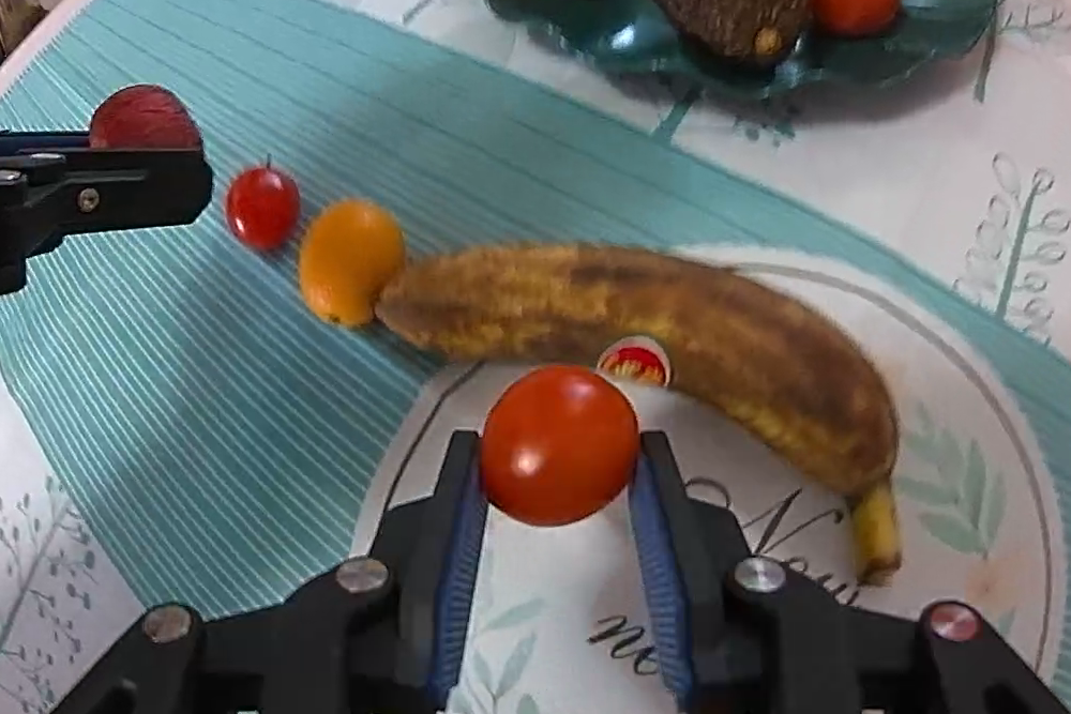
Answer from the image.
Using only one horizontal arrow key, which one, left or right, walks a crosshair from the tomato at pixel (x=557, y=453) onto the banana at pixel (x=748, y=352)?

right

If this photo were rotated a quarter turn clockwise, would the tomato at pixel (x=557, y=453) end up above or below the banana?

above

